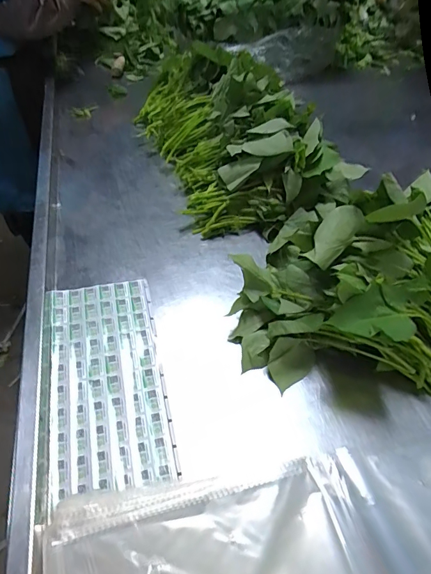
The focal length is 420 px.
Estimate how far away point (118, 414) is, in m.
0.488
